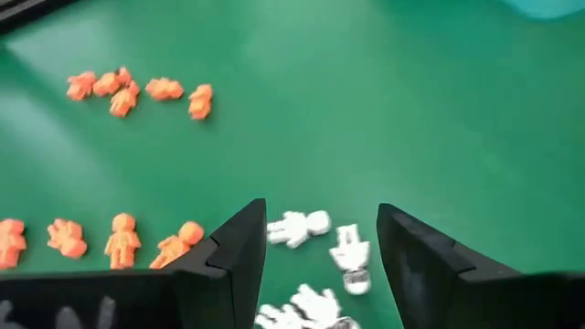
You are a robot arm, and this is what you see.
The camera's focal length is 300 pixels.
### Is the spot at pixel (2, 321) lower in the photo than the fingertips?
Yes.

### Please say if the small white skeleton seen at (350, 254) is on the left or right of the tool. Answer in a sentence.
To grasp the small white skeleton seen at (350, 254), the jaws have to slide right.

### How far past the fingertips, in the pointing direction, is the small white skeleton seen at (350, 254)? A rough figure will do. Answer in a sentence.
The forward offset of the small white skeleton seen at (350, 254) from the gripper's fingertips along the approach axis is 3 centimetres.

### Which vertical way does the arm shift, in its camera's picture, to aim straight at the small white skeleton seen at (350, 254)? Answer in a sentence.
To aim directly at the small white skeleton seen at (350, 254), the end effector must shift, in its own camera frame, down.

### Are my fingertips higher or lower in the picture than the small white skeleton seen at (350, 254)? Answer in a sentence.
The fingertips are higher in the picture.

